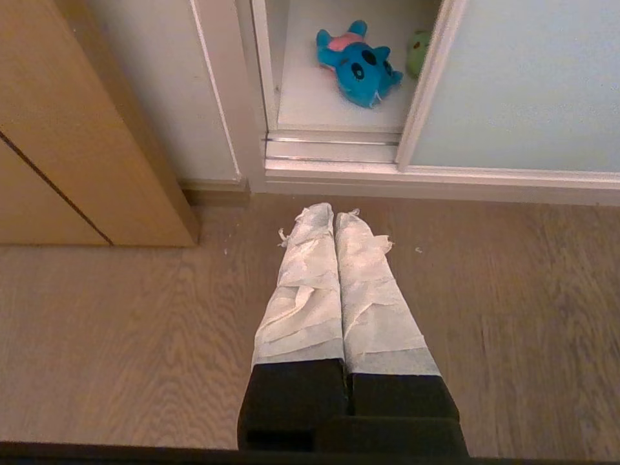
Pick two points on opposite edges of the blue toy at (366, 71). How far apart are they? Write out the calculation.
True size ≈ 14.9 cm
Opposite edges: (340, 36), (385, 96)
Size in pixels = √((385 - 340)² + (96 - 36)²) = 75 px
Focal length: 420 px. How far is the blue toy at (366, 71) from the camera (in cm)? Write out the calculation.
Depth = focal length · true size / size in pixels = 420 · 14.9 / 75 = 83.4 cm
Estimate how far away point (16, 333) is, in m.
0.750
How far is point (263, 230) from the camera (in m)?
0.821
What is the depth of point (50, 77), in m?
0.411
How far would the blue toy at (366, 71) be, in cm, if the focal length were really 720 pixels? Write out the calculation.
Depth = focal length · true size / size in pixels = 720 · 14.9 / 75 = 143.0 cm
